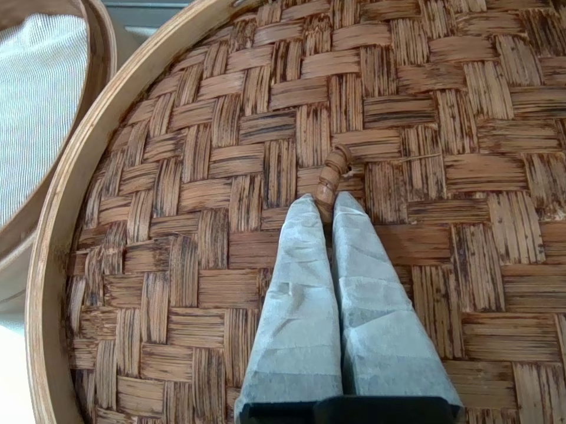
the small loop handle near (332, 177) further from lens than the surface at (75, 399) nope
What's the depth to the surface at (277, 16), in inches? The depth is 7.7 in.
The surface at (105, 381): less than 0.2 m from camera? yep
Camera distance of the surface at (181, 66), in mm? Roughly 207 mm.
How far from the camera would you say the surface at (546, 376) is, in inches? 4.5 in from the camera.
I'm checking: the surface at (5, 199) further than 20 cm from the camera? yep
